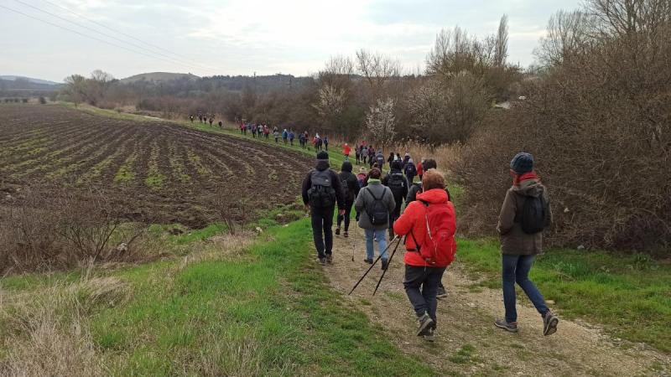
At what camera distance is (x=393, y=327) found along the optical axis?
17.3ft

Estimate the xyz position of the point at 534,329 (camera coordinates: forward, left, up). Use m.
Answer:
(5.43, -2.50, -1.77)

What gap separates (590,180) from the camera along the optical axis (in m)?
8.38

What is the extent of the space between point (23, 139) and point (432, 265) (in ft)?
139

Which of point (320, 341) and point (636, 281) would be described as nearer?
point (320, 341)

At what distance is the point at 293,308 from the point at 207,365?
2055mm

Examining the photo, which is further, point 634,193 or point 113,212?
point 113,212

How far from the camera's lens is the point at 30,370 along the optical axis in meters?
3.50

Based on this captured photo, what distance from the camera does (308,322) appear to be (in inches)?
200

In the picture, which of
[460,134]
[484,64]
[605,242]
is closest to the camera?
[605,242]

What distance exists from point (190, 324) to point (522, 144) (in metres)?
8.76

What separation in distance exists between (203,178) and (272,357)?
63.6ft

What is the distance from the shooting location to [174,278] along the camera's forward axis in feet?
21.7

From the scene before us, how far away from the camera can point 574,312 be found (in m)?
6.21

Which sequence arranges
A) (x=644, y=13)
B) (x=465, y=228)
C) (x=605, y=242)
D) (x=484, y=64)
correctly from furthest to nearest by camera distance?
(x=484, y=64) > (x=644, y=13) > (x=465, y=228) > (x=605, y=242)

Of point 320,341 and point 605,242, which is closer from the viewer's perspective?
point 320,341

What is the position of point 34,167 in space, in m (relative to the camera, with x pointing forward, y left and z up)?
(23.05, 16.02, 1.14)

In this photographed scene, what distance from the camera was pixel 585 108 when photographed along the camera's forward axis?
28.8 ft

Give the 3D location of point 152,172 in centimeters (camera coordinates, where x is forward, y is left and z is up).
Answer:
(2341, 992, 89)

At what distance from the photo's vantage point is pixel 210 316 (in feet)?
15.6

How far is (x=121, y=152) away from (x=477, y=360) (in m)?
31.9

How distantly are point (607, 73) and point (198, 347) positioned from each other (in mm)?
8846

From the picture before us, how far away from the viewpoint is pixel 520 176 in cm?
481
